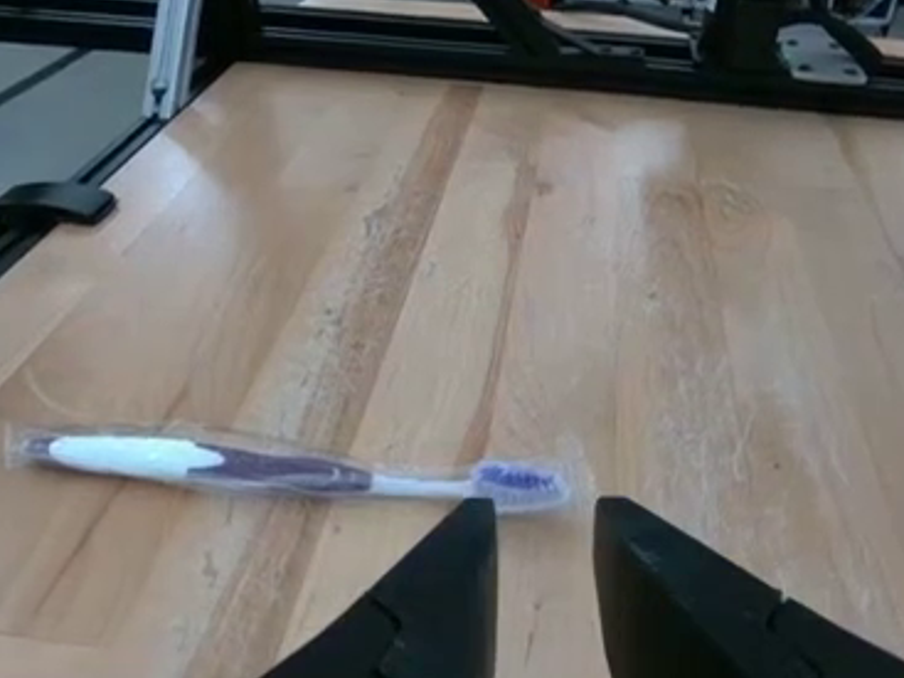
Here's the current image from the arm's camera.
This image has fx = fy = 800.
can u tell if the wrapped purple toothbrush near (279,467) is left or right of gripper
left

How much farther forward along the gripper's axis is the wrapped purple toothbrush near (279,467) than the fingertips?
~14.7 centimeters

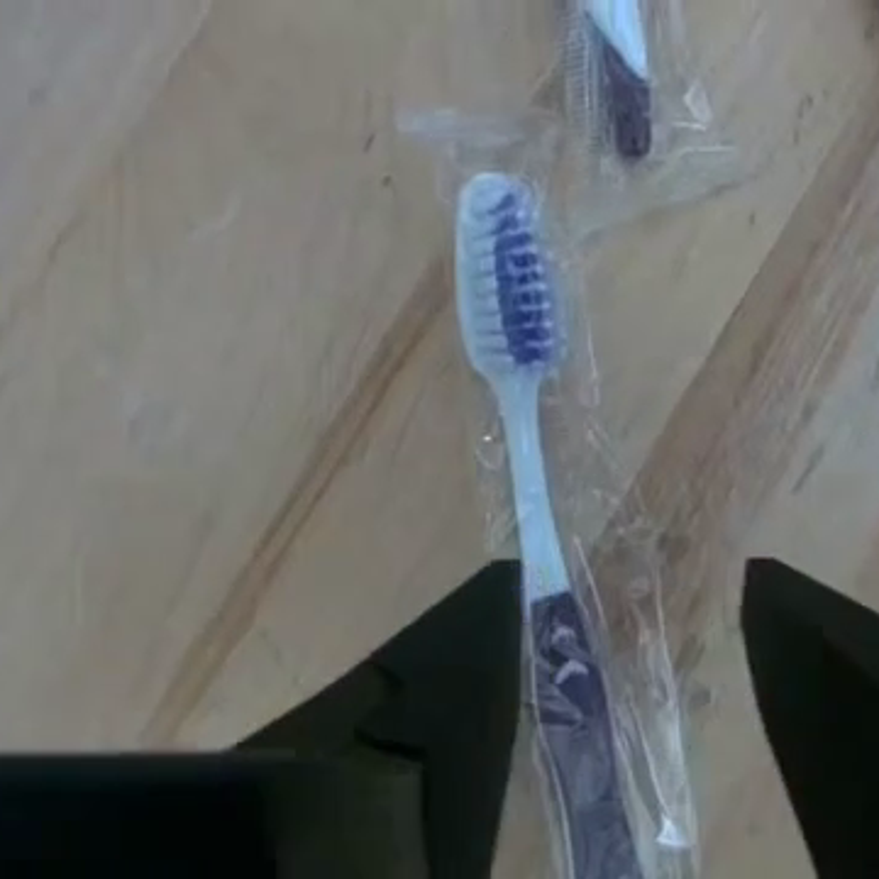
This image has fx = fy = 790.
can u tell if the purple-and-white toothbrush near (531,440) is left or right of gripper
left

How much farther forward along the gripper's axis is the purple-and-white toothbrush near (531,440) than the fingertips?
~2.3 centimeters

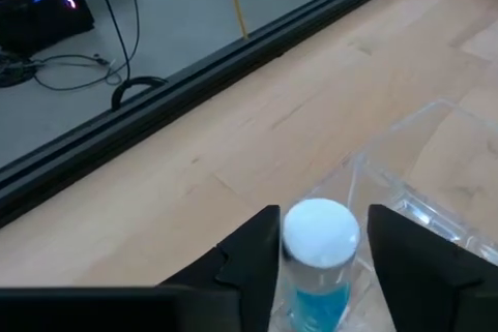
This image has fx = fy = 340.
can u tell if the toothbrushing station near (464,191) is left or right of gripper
right

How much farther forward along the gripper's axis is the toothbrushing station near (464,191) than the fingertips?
~10.2 centimeters

